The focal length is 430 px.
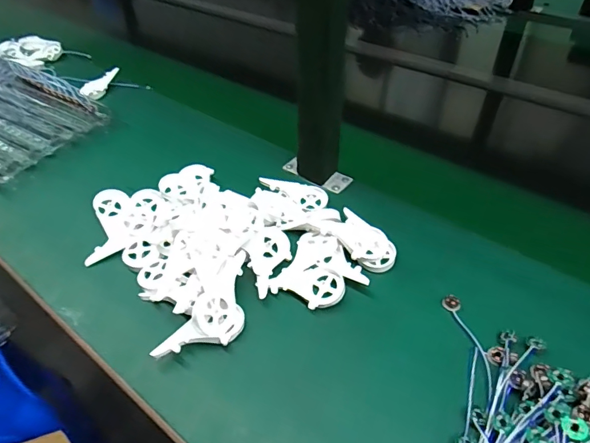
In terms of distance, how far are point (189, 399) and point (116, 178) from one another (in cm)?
38.0

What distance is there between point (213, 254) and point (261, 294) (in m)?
0.070

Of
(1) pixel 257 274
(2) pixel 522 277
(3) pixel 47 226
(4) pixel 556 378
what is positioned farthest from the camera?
(3) pixel 47 226

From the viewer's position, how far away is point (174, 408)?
0.386m

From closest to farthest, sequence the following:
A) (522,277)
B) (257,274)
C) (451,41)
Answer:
(257,274)
(522,277)
(451,41)

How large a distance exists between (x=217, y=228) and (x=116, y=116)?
383 millimetres

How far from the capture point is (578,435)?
0.322m

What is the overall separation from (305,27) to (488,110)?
1004 millimetres

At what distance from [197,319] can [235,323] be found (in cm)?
4.0

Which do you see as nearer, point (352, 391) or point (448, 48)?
point (352, 391)

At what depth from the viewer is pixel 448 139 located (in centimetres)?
141.4

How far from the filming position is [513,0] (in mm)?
1090

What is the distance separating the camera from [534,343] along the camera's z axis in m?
0.412

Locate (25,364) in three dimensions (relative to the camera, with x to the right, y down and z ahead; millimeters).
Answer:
(-729, 386, 1155)

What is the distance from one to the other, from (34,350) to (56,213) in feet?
2.533

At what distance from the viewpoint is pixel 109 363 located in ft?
1.371

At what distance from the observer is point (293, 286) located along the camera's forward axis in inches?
18.51

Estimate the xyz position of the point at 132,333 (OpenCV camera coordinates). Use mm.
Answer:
(-168, 116, 442)

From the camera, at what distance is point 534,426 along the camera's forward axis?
342 millimetres

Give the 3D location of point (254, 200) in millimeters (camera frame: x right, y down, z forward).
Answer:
(-53, -28, 553)

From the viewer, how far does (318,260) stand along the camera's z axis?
19.58 inches

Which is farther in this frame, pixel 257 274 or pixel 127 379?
pixel 257 274
